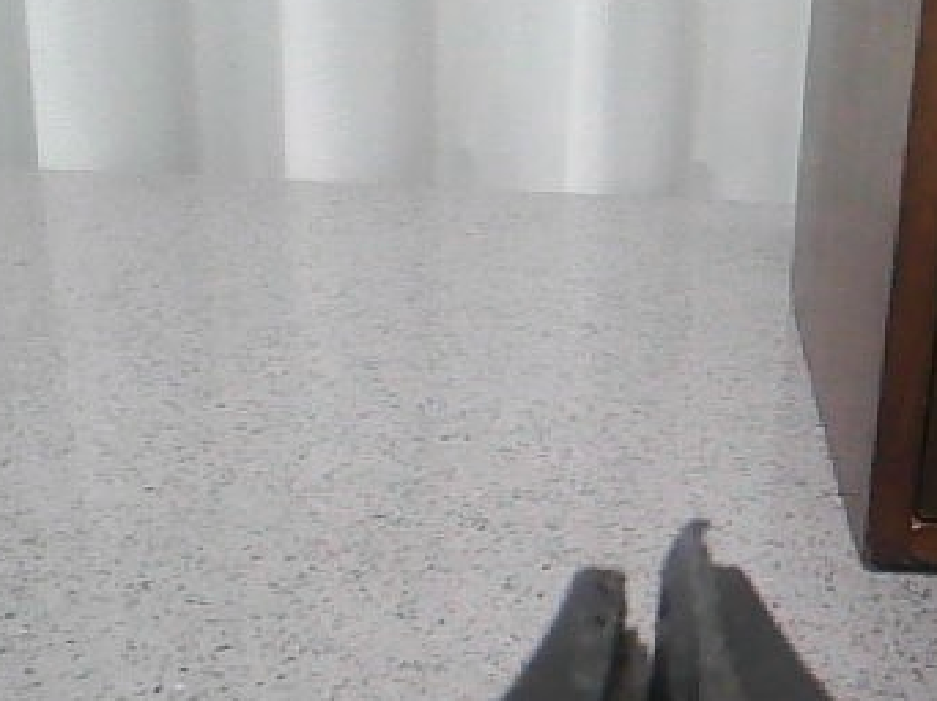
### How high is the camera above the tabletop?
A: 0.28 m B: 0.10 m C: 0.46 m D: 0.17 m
D: 0.17 m

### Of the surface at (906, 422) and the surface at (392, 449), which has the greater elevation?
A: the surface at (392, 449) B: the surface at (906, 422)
B: the surface at (906, 422)

